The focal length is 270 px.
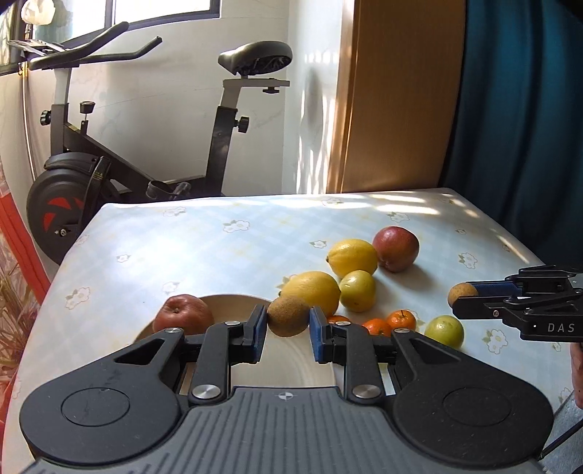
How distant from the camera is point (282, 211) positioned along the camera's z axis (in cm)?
50.1

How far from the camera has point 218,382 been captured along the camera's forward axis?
0.216ft

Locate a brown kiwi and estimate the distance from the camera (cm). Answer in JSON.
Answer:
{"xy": [288, 316], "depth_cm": 15.2}

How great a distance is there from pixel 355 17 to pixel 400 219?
42.9 cm

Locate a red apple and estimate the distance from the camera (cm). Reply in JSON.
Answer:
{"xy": [183, 314], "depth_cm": 22.5}

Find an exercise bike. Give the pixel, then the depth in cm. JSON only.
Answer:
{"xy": [90, 146], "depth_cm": 67.4}

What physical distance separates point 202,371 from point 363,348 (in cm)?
5.2

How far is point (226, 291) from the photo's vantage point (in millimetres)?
335

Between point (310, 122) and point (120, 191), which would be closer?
point (310, 122)

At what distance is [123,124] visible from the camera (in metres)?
0.897

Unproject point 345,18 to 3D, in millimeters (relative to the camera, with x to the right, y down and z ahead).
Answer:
(124, -486, 417)

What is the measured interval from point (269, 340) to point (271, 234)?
0.206m

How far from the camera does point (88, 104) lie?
23.23 inches

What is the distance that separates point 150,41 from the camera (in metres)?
0.676

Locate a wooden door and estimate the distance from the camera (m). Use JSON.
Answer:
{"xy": [393, 95], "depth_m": 0.501}

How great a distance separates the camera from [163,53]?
0.772 metres

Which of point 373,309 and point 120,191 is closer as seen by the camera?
point 373,309

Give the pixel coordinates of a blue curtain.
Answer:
(521, 109)

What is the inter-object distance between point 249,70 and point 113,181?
0.594 metres

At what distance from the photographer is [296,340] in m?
0.268

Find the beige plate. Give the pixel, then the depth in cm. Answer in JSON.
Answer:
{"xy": [233, 302], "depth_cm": 29.0}

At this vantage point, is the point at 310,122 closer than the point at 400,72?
No

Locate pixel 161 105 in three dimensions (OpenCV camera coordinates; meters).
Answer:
(-0.506, -0.567, 0.904)
